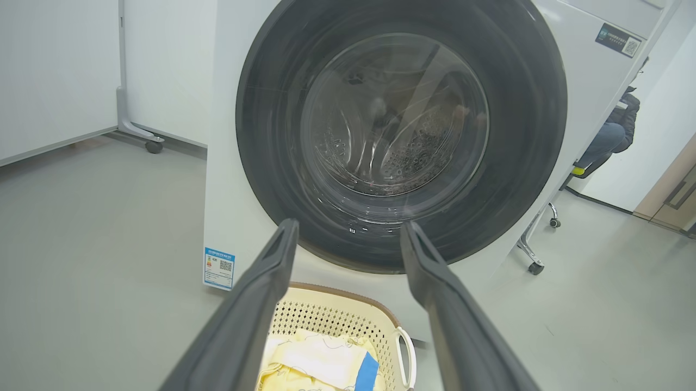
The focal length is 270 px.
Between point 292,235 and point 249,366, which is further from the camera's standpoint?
point 292,235

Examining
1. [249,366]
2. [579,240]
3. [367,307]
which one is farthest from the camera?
[579,240]

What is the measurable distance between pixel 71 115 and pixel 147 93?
26.1 centimetres

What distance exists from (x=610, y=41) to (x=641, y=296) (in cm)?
150.1

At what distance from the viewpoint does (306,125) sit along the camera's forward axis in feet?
1.444

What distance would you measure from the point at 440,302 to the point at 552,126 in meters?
0.398

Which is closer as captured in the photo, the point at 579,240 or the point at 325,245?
the point at 325,245

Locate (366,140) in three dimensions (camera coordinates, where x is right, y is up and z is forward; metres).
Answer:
(0.038, 0.088, 0.489)

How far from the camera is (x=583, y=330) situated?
0.854 meters

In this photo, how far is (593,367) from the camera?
72.3cm

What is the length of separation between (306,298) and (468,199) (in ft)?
1.186

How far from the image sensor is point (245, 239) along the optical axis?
0.528 m

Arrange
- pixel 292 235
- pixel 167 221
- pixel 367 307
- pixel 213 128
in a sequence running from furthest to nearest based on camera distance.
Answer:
pixel 167 221 → pixel 367 307 → pixel 213 128 → pixel 292 235

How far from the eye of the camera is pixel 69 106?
84.7cm

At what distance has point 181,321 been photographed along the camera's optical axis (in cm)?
53.5

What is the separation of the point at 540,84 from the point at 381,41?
0.713 feet

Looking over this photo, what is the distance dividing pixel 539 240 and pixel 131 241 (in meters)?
1.754

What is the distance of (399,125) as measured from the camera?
18.47 inches

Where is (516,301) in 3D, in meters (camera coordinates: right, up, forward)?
(0.583, -0.386, 0.901)

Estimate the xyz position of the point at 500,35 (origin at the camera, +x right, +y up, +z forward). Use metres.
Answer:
(0.193, 0.192, 0.327)

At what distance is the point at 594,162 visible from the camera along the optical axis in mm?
1503

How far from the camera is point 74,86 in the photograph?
2.763ft

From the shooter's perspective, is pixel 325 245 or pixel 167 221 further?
pixel 167 221
